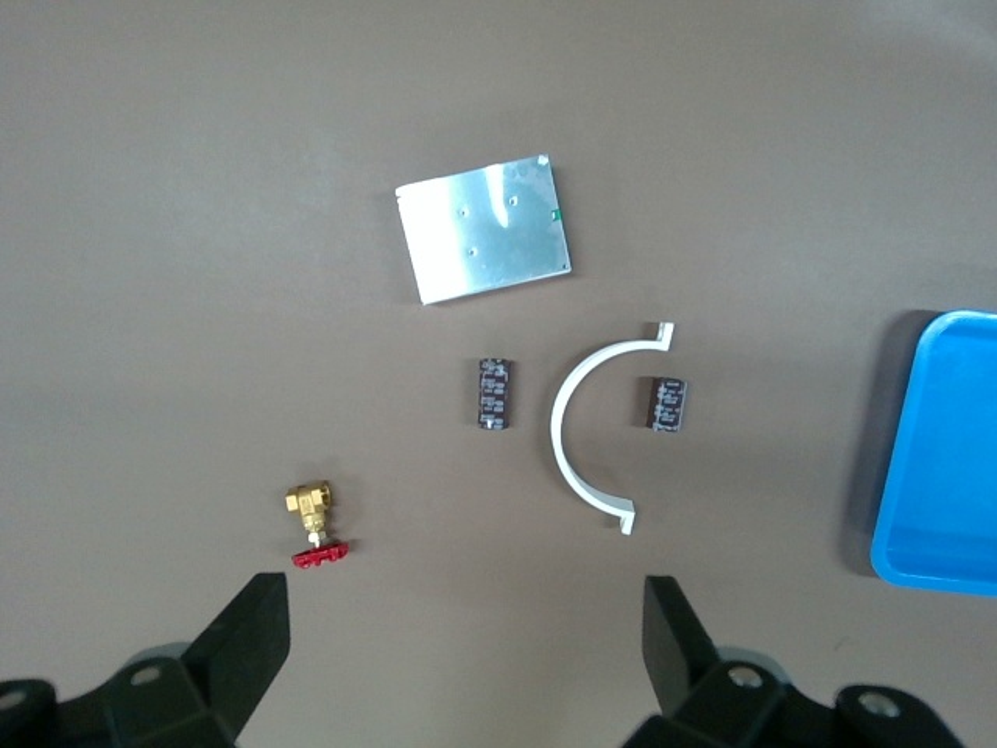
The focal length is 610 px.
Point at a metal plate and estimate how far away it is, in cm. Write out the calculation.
Location: (483, 226)
Edges: (409, 246), (559, 212)
Size in the image = sqrt((559 - 409)**2 + (246 - 212)**2) = 154 px
Real size ~ 12.9 cm
Distance from the camera = focal length * real size / size in the image = 610 * 12.9 / 154 = 51.1 cm
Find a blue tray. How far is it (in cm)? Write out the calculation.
Location: (937, 529)
Edges: (933, 321), (933, 588)
Size in the image = 588 - 321 = 267 px
Real size ~ 25.3 cm
Distance from the camera = focal length * real size / size in the image = 610 * 25.3 / 267 = 57.8 cm
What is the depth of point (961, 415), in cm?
57.0
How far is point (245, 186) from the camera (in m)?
0.534
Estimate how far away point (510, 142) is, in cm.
53.1
